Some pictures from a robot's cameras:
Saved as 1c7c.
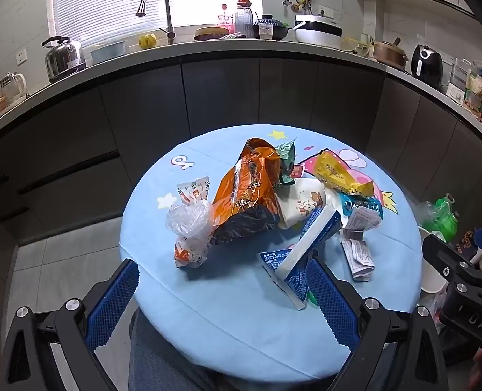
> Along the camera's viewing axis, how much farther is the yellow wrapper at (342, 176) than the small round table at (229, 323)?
The difference in camera distance, the yellow wrapper at (342, 176) minus the small round table at (229, 323), is 13.8cm.
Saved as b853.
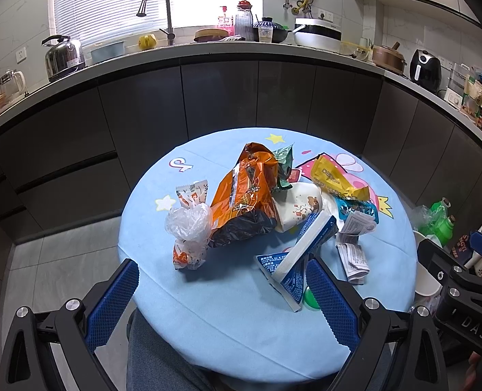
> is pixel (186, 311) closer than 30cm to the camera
Yes
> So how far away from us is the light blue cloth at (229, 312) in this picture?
The light blue cloth at (229, 312) appears at a camera distance of 21.5cm.
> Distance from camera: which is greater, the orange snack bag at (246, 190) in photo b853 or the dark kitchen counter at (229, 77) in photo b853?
Out of the orange snack bag at (246, 190) in photo b853 and the dark kitchen counter at (229, 77) in photo b853, the one further from the camera is the dark kitchen counter.
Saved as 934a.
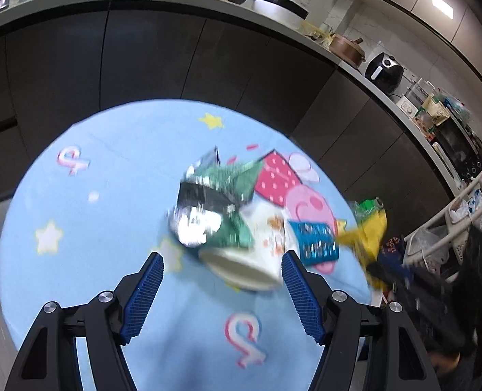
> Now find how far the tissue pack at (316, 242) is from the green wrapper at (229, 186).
The real-world distance between the green wrapper at (229, 186) and the tissue pack at (316, 242) is approximately 15.8cm.
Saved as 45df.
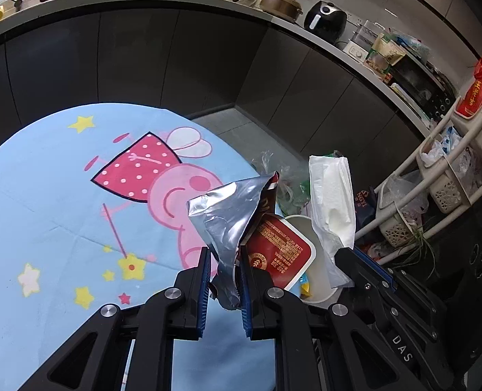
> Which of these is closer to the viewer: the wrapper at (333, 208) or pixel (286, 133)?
Looking at the wrapper at (333, 208) and pixel (286, 133), what sits nearer the lens is the wrapper at (333, 208).
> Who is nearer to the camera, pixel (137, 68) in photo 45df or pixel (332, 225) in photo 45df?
Out of pixel (137, 68) in photo 45df and pixel (332, 225) in photo 45df, closest to the camera is pixel (332, 225) in photo 45df.
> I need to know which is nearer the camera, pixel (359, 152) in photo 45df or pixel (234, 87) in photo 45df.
Of pixel (359, 152) in photo 45df and pixel (234, 87) in photo 45df, the camera is closer to pixel (359, 152) in photo 45df.
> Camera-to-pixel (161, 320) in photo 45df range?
The scene depth at pixel (161, 320) in photo 45df is 5.8cm.
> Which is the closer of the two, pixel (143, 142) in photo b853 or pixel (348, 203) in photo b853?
Comparing how far pixel (143, 142) in photo b853 and pixel (348, 203) in photo b853 are from the camera, the nearer is pixel (348, 203) in photo b853.
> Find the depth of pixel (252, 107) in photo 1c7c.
Looking through the camera, pixel (252, 107) in photo 1c7c is about 91.9cm away.
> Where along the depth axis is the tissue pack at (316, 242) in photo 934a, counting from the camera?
The camera sees the tissue pack at (316, 242) in photo 934a at a depth of 26.9cm.
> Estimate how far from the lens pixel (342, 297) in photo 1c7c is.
The distance from the camera to pixel (342, 297) in photo 1c7c is 7.4cm.
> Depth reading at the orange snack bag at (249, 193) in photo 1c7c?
The depth of the orange snack bag at (249, 193) in photo 1c7c is 21.6cm.
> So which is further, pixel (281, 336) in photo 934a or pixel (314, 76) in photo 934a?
Between pixel (281, 336) in photo 934a and pixel (314, 76) in photo 934a, the one lying at greater depth is pixel (314, 76) in photo 934a.
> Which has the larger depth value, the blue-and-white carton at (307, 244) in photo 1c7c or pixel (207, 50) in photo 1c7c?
Between the blue-and-white carton at (307, 244) in photo 1c7c and pixel (207, 50) in photo 1c7c, the more distant from the lens is pixel (207, 50) in photo 1c7c.
